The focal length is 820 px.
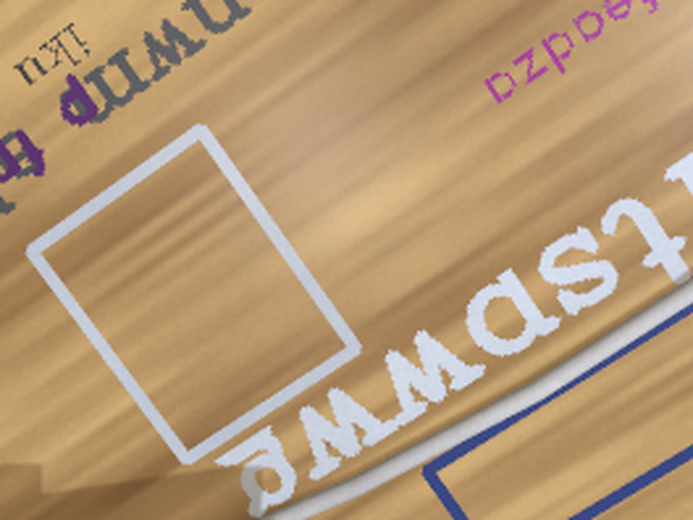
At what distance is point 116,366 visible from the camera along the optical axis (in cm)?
13.5

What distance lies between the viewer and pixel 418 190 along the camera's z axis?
0.132 metres

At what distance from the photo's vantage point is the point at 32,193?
12.9 cm

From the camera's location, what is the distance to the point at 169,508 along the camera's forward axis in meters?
0.140

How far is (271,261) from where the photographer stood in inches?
5.22
